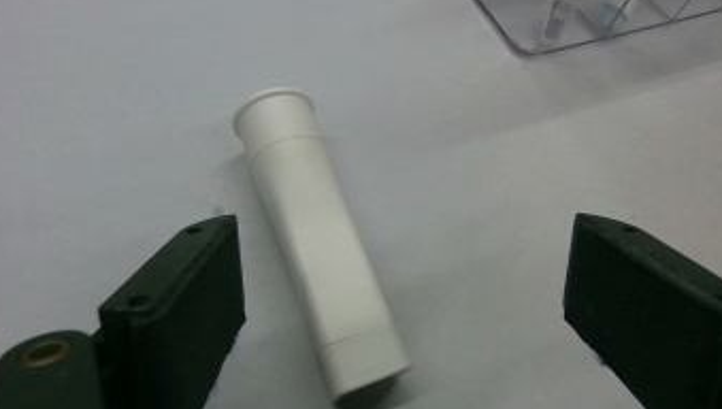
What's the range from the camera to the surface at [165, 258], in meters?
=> 0.077 meters
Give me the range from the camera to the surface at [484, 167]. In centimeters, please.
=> 16.5 centimeters
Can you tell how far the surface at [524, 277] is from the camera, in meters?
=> 0.145 meters
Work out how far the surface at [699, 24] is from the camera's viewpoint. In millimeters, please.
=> 219 millimeters
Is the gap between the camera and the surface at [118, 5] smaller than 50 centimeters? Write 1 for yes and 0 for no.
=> 1
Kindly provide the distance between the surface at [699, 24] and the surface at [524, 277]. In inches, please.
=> 6.8 inches
